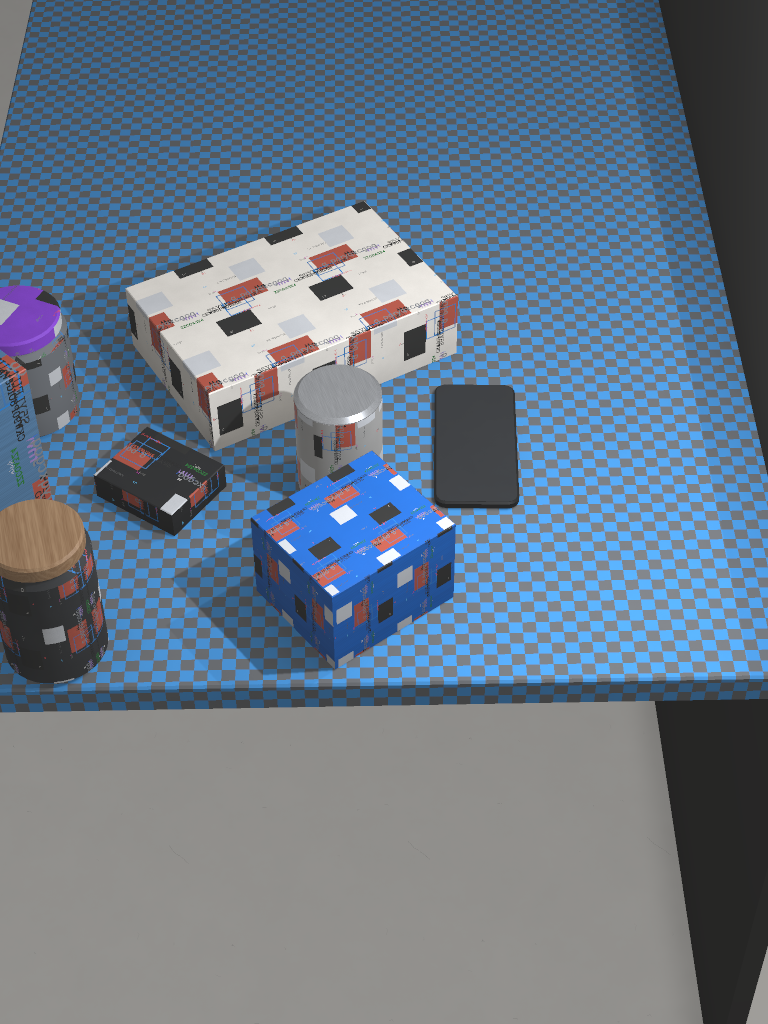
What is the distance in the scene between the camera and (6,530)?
4.484 ft

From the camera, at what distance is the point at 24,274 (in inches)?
70.58

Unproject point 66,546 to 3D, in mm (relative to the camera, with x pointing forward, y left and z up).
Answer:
(1355, 237, -26)

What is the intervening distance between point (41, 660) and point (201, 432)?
30.7 cm

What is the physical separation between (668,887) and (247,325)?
86.9 centimetres

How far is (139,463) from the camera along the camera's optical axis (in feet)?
5.147

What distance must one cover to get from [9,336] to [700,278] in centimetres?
67.6

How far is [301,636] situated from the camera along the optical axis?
146.9 centimetres

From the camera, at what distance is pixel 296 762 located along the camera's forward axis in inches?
86.56

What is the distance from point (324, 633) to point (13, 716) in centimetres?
93.5

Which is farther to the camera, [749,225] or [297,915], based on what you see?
[297,915]

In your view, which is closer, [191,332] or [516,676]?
[516,676]

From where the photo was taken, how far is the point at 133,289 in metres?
1.666

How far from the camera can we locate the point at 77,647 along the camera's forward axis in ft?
4.628

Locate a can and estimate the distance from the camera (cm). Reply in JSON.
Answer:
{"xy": [336, 420], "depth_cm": 148.7}

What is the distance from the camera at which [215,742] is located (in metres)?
2.220

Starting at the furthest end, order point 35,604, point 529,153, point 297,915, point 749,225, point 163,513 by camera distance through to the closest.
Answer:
point 297,915 > point 529,153 > point 749,225 > point 163,513 > point 35,604

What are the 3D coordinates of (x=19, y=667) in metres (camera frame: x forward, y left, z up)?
(1.427, 0.287, -0.122)
